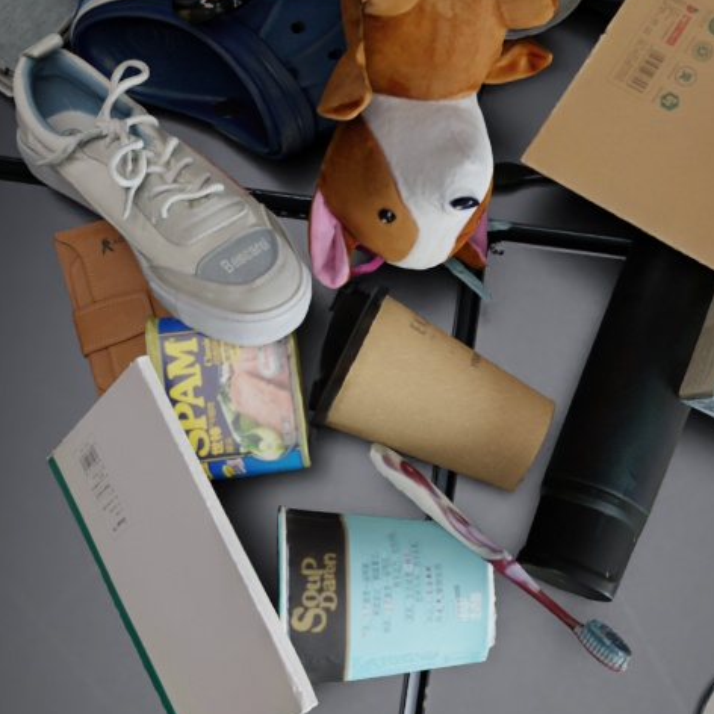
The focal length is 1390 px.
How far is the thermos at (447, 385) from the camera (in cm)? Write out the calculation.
Edges: (323, 346), (551, 425)
Real size parallel to the image plane ~ 14.2 cm
Apparent size = sqrt((551 - 323)**2 + (425 - 346)**2) = 241 px
Depth = focal length * real size / apparent size = 1390 * 14.2 / 241 = 81.9 cm
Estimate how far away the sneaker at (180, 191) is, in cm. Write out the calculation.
Edges: (25, 50), (295, 330)
Real size parallel to the image plane ~ 22.2 cm
Apparent size = sqrt((295 - 25)**2 + (330 - 50)**2) = 389 px
Depth = focal length * real size / apparent size = 1390 * 22.2 / 389 = 79.3 cm
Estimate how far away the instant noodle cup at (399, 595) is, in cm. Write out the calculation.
Edges: (279, 597), (495, 597)
Real size parallel to the image plane ~ 12.4 cm
Apparent size = 495 - 279 = 216 px
Depth = focal length * real size / apparent size = 1390 * 12.4 / 216 = 79.8 cm
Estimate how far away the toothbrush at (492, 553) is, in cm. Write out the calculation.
Edges: (372, 446), (627, 663)
Real size parallel to the image plane ~ 18.3 cm
Apparent size = sqrt((627 - 372)**2 + (663 - 446)**2) = 335 px
Depth = focal length * real size / apparent size = 1390 * 18.3 / 335 = 75.9 cm
